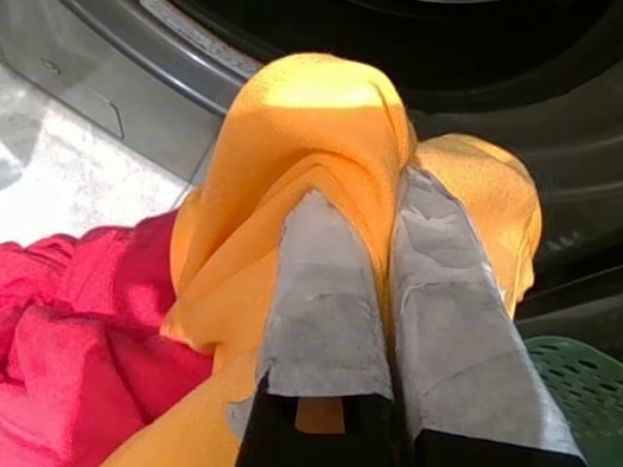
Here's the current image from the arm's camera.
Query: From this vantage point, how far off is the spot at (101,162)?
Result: Approximately 93.7 centimeters.
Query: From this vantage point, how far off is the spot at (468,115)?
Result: Approximately 52.2 centimeters.
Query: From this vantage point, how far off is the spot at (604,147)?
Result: Approximately 48.9 centimeters.
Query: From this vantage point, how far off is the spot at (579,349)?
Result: Approximately 64.4 centimeters.
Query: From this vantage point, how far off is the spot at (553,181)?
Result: Approximately 52.8 centimeters.
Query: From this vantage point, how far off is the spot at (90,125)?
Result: Approximately 94.3 centimeters.
